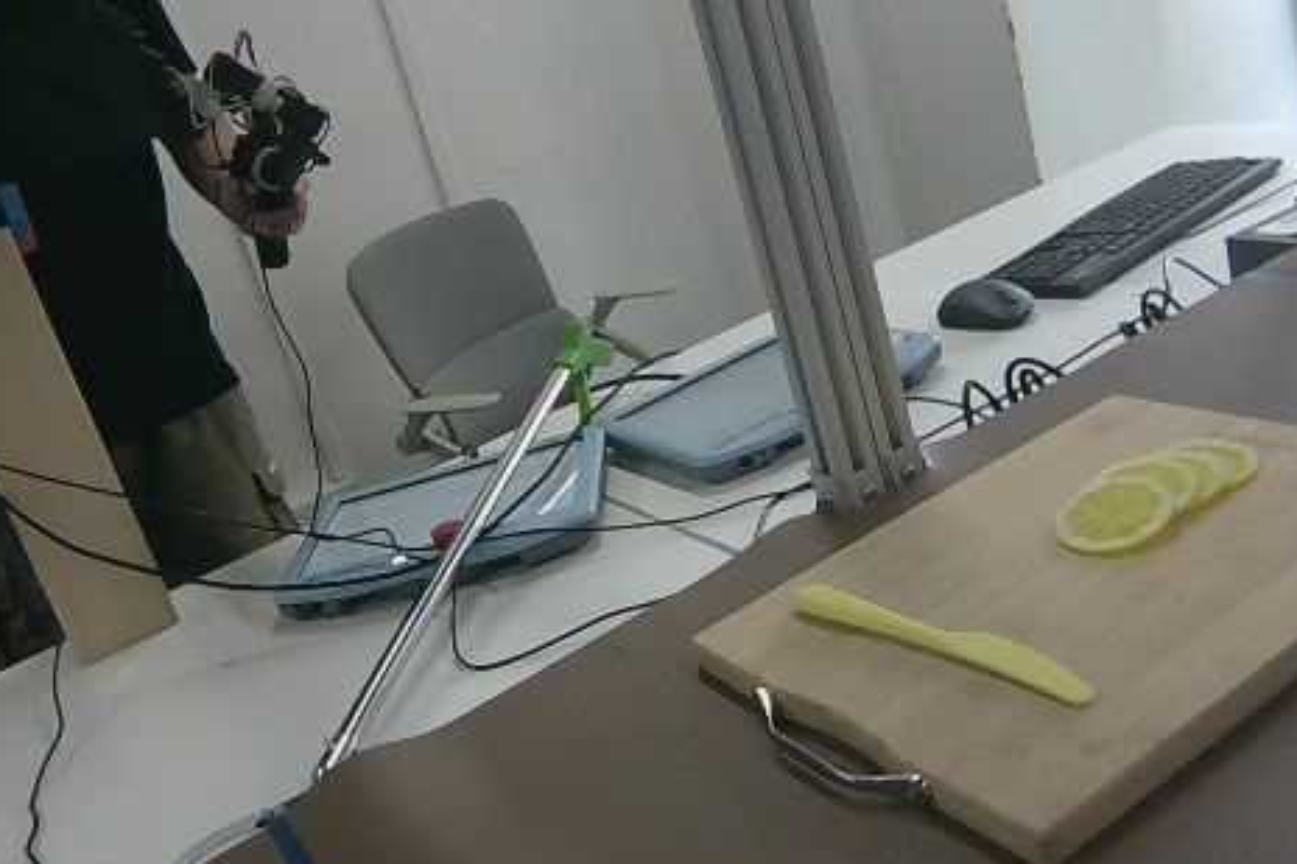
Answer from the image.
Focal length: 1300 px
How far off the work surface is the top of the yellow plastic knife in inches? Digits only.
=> 1.0
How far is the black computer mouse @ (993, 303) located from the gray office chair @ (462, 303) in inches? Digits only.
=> 48.7
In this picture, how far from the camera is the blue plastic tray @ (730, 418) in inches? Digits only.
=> 48.2
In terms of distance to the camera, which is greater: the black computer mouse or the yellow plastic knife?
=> black computer mouse
